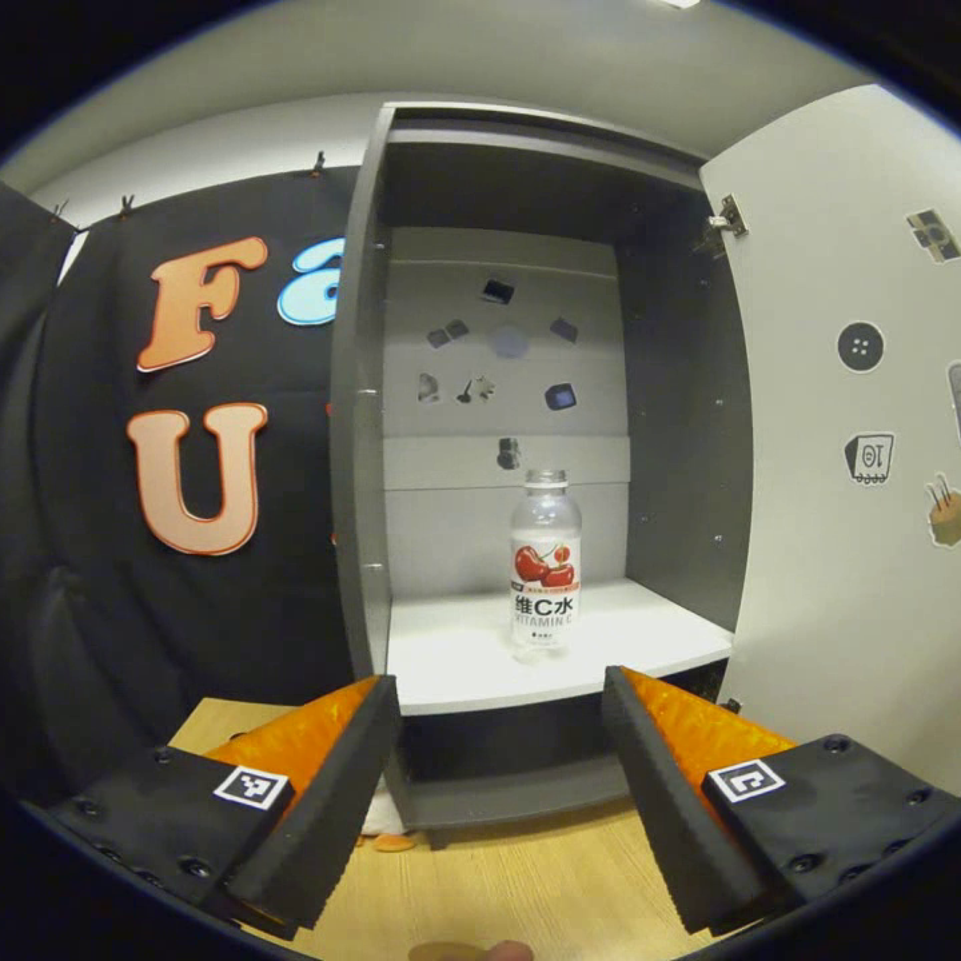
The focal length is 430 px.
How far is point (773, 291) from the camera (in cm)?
30.6
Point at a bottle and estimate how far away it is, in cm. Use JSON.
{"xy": [546, 571], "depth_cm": 37.0}
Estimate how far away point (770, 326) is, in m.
0.32
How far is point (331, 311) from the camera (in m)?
0.76
